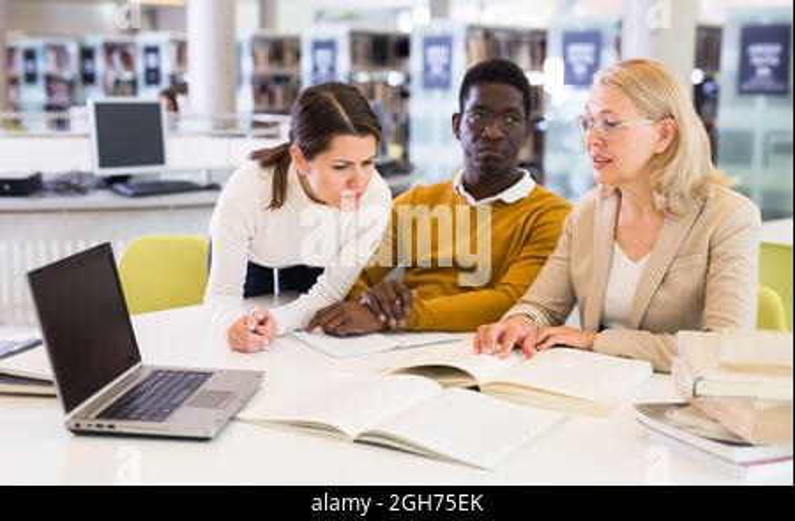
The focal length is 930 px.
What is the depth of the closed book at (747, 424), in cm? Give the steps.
Edge pixels: (690, 403), (792, 408)
Real size ≈ 13.9 cm
Apparent size = √((792 − 690)² + (408 − 403)²) = 102 px
Distance from the camera = focal length × real size ÷ apparent size = 930 × 13.9 ÷ 102 = 126.7 cm
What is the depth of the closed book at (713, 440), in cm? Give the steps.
Edge pixels: (636, 404), (784, 460)
Real size ≈ 23.2 cm
Apparent size = √((784 − 636)² + (460 − 404)²) = 158 px
Distance from the camera = focal length × real size ÷ apparent size = 930 × 23.2 ÷ 158 = 136.6 cm
